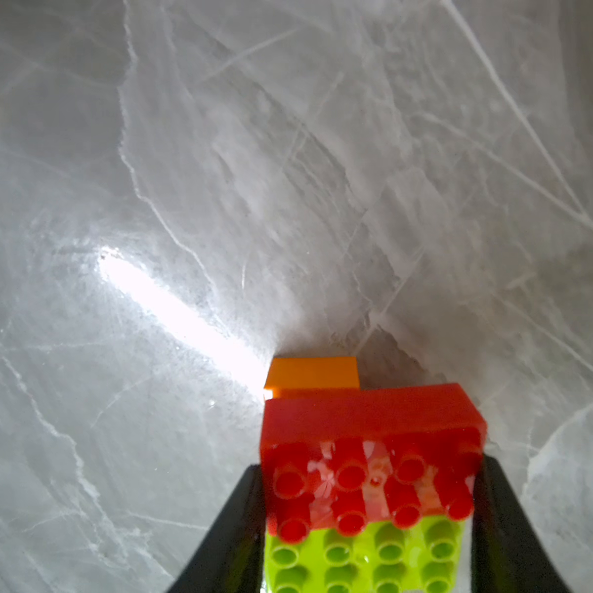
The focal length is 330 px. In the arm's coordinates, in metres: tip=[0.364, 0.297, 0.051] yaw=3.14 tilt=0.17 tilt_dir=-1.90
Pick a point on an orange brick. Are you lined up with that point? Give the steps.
Orange brick: pixel (313, 371)
Where the gripper would land: (343, 485)
Gap right in the image ≈ -0.009 m
Gap up in the image ≈ 0.018 m
Image right, in the arm's axes = (cos(yaw), sin(yaw)) = (cos(3.14), sin(3.14)) = (-1.000, 0.002)
Image up, in the arm's axes = (-sin(yaw), cos(yaw)) = (-0.002, -1.000)
Move = gap right × image right + gap up × image up = -0.009 × (-1.000, 0.002) + 0.018 × (-0.002, -1.000) = (0.009, -0.018) m
Target = tip + move = (0.364, 0.297) + (0.009, -0.018) = (0.373, 0.279) m
Distance to move = √(0.009² + (-0.018)²) = 0.02012 m
Lined up (within 0.02 m)? 0.02012 ≥ 0.02, so no
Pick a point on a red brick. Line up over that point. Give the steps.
Red brick: pixel (368, 416)
Where the gripper would land: (343, 485)
Gap right in the image ≈ 0.008 m
Gap up in the image ≈ 0.017 m
Image right, in the arm's axes = (cos(yaw), sin(yaw)) = (cos(3.14), sin(3.14)) = (-1.000, 0.002)
Image up, in the arm's axes = (-sin(yaw), cos(yaw)) = (-0.002, -1.000)
Move = gap right × image right + gap up × image up = 0.008 × (-1.000, 0.002) + 0.017 × (-0.002, -1.000) = (-0.008, -0.017) m
Target = tip + move = (0.364, 0.297) + (-0.008, -0.017) = (0.356, 0.280) m
Distance to move = √((-0.008)² + (-0.017)²) = 0.019 m
Lined up already (within 0.02 m)? 0.019 < 0.02, so yes
